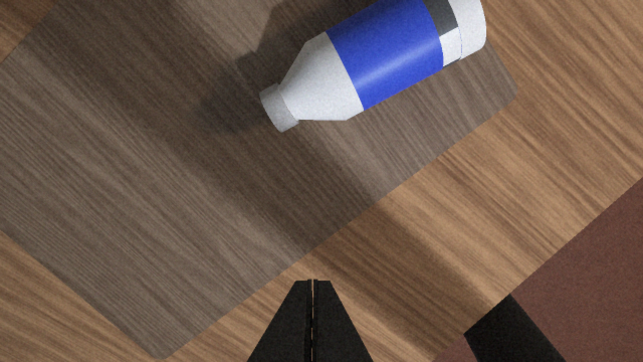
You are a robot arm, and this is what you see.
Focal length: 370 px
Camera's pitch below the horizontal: 72°
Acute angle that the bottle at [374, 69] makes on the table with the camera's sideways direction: 28°
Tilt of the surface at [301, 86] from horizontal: 33°
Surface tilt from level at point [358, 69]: 3°
